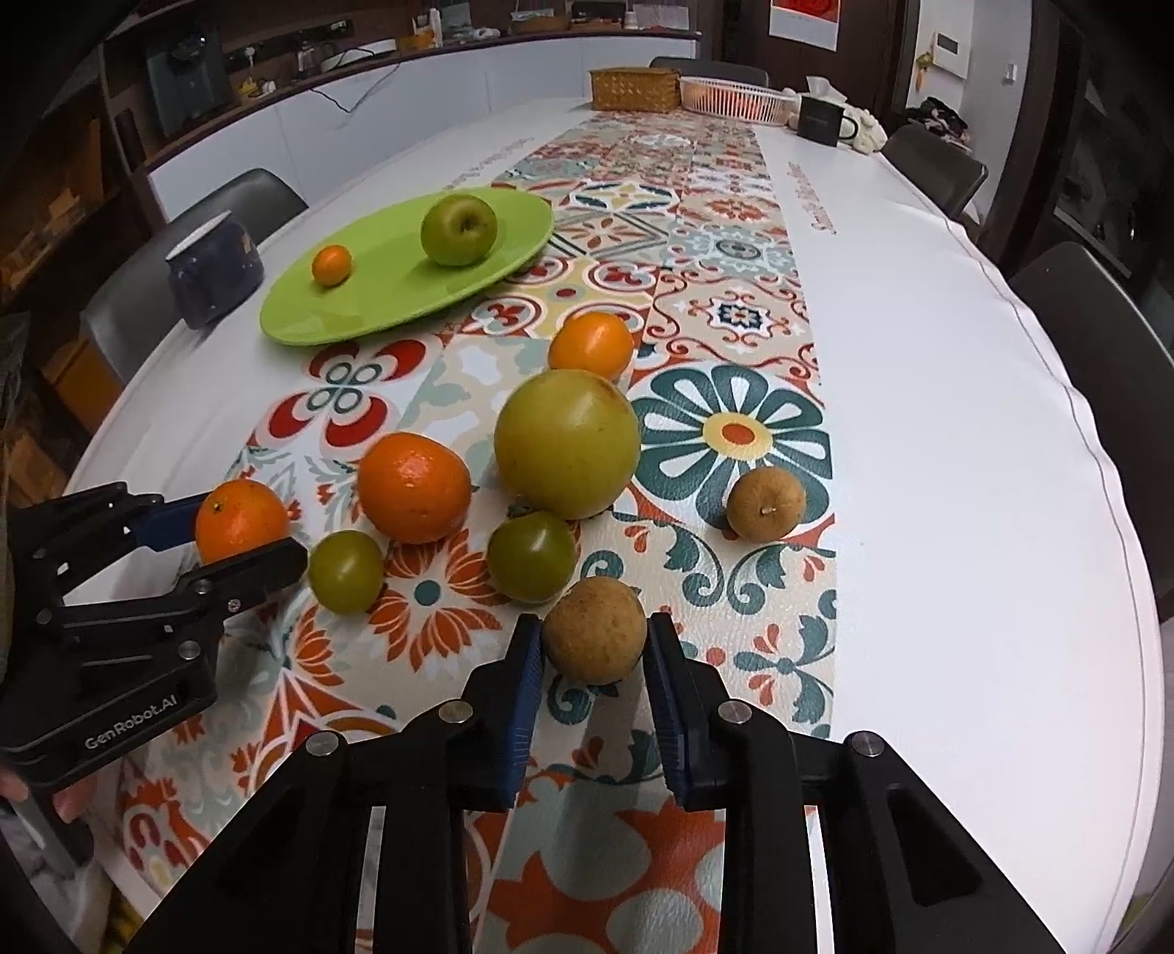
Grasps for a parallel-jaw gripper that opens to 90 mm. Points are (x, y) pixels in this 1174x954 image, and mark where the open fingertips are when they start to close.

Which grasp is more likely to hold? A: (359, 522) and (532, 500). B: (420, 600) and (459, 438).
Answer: B

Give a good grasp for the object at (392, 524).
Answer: [[434, 592], [445, 440]]

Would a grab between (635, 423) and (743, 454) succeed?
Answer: No

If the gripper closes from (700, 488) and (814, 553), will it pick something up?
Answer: Yes

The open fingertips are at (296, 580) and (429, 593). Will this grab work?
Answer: Yes

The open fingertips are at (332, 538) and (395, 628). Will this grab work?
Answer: Yes

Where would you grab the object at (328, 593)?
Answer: [[304, 543], [426, 630]]

